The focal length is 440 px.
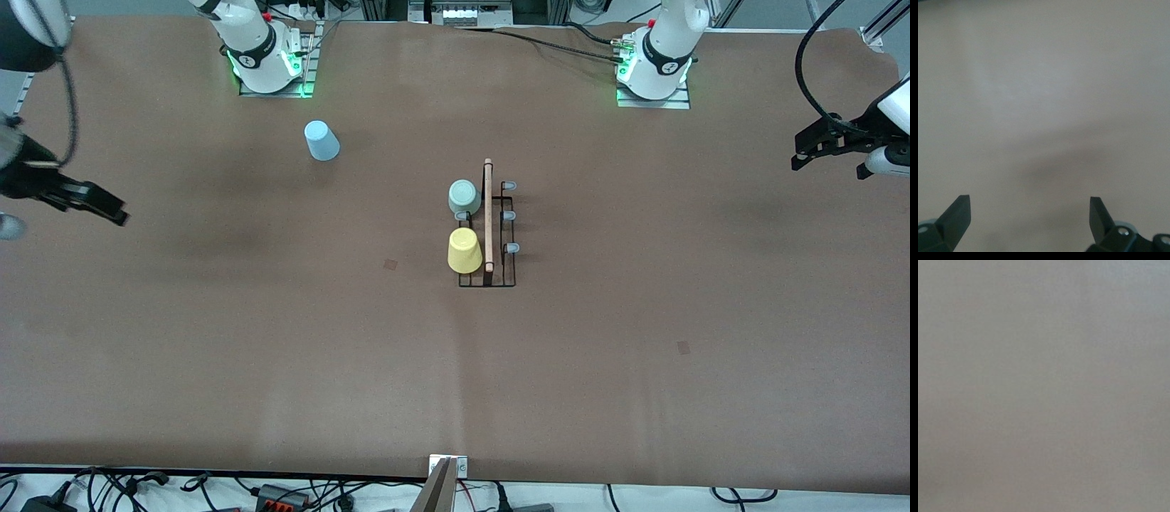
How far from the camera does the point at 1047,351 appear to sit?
1.922ft

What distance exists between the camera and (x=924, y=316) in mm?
564

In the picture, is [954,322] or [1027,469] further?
[1027,469]

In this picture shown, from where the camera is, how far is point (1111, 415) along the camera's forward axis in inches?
23.94

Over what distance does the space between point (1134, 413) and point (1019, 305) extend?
214 mm

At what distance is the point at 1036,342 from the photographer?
1.911 ft

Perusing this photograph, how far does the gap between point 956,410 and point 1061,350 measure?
163 millimetres

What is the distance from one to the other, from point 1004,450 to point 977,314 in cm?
19.0

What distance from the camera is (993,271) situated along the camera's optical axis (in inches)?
22.12

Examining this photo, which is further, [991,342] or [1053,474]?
[1053,474]

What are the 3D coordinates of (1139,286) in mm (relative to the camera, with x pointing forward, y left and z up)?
(581, -124, 132)

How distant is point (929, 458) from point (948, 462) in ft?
0.088

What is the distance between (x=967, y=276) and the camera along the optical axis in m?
0.560

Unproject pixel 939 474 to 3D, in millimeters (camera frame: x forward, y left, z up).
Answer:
(603, 145, -122)

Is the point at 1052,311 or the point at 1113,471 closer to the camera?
the point at 1052,311

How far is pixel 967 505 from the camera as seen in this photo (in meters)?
0.614

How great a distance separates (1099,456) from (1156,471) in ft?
0.273

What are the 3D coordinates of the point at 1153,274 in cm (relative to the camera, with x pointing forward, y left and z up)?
(58.0, -14.3, 14.8)

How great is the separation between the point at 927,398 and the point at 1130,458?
0.290 meters

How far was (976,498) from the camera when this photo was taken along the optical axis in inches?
24.13

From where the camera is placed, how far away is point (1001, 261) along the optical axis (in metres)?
0.560
